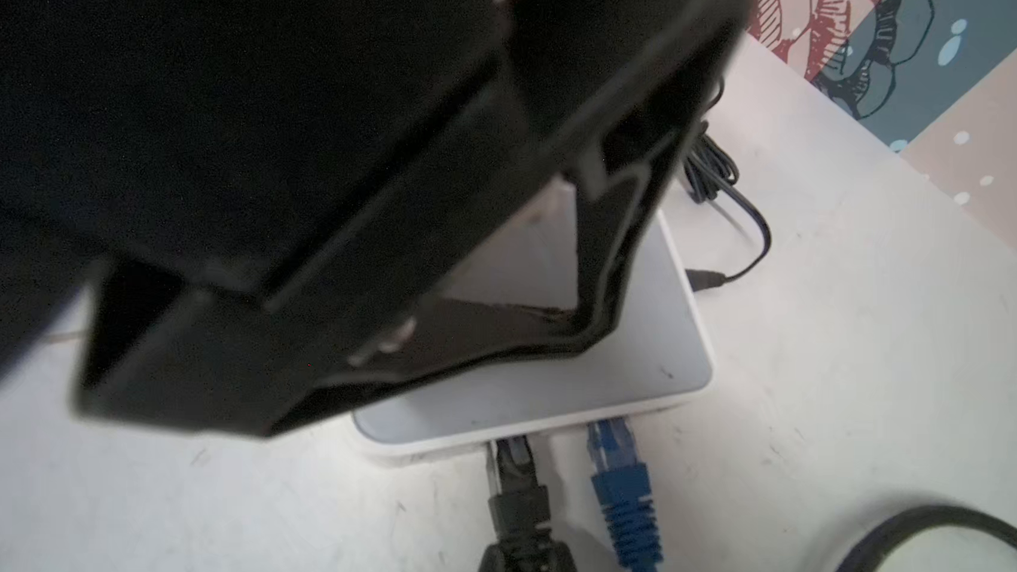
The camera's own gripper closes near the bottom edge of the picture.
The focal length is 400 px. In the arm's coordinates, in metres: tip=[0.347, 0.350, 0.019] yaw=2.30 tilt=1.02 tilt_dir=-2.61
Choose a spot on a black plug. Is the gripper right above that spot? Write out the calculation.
Black plug: at (516, 477)
Spot straight below the gripper: (521, 562)
Error right in the picture ≈ -0.003 m
Error up in the picture ≈ 0.018 m
Picture right, in the arm's axes = (cos(yaw), sin(yaw)) = (cos(2.30), sin(2.30)) = (-0.666, 0.746)
Picture up, in the arm's axes = (-sin(yaw), cos(yaw)) = (-0.746, -0.666)
Move = error right * picture right + error up * picture up = -0.003 * (-0.666, 0.746) + 0.018 * (-0.746, -0.666) = (-0.011, -0.014) m
Target = tip + move = (0.347, 0.350) + (-0.011, -0.014) = (0.336, 0.336) m
Length of the move = sqrt((-0.011)^2 + (-0.014)^2) = 0.018 m
Lined up (within 0.02 m)? 0.018 < 0.02, so yes
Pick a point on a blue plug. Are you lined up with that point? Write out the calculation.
Blue plug: at (616, 457)
Spot straight below the gripper: (521, 562)
Error right in the picture ≈ 0.024 m
Error up in the picture ≈ 0.023 m
Picture right, in the arm's axes = (cos(yaw), sin(yaw)) = (cos(2.30), sin(2.30)) = (-0.666, 0.746)
Picture up, in the arm's axes = (-sin(yaw), cos(yaw)) = (-0.746, -0.666)
Move = error right * picture right + error up * picture up = 0.024 * (-0.666, 0.746) + 0.023 * (-0.746, -0.666) = (-0.033, 0.003) m
Target = tip + move = (0.347, 0.350) + (-0.033, 0.003) = (0.314, 0.353) m
Length of the move = sqrt((-0.033)^2 + 0.003^2) = 0.033 m
Lined up (within 0.02 m)? 0.033 >= 0.02, so no
